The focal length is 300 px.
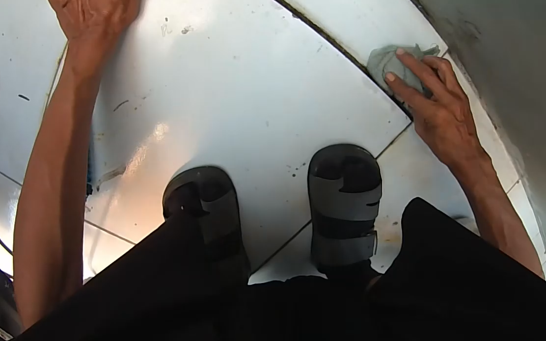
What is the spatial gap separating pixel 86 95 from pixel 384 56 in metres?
0.32

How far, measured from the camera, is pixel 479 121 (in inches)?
16.39

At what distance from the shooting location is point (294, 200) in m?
0.42

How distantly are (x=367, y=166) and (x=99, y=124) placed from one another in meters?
0.34

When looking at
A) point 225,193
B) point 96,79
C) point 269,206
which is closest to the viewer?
point 96,79

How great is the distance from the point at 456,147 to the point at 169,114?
1.082 ft

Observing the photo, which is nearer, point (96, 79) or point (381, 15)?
point (96, 79)

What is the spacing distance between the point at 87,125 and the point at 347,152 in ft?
0.95

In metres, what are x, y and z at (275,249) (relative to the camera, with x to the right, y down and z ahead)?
(0.004, 0.125, 0.473)

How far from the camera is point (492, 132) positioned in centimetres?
43.4

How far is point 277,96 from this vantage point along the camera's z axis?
1.079 ft

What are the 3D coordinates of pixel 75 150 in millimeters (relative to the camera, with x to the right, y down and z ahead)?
(-163, -18, 211)

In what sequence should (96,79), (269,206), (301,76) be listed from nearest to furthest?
1. (96,79)
2. (301,76)
3. (269,206)

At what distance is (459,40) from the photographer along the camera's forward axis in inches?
12.12

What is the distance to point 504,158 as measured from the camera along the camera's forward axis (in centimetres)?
47.0

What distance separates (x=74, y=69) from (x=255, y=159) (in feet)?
0.77

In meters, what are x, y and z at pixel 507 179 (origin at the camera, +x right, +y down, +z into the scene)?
(0.505, 0.014, 0.507)

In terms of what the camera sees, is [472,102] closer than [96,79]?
No

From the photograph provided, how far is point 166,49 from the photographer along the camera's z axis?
28.2 centimetres

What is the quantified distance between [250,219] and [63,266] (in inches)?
10.65

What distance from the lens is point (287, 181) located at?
0.40m

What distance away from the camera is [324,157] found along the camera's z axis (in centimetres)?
36.2

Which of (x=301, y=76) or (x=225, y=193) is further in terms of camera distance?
(x=225, y=193)
